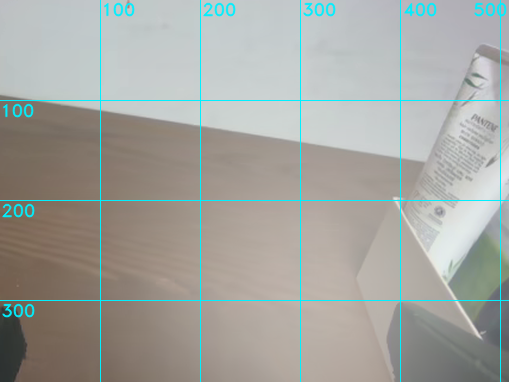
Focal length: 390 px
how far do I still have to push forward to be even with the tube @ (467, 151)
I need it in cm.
16.2 cm.
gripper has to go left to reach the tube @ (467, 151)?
No.
